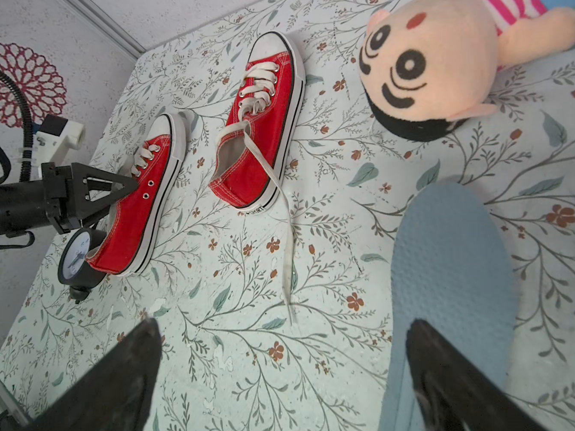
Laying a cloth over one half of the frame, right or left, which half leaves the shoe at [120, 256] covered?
left

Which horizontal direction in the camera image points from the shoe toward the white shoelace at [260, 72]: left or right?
right

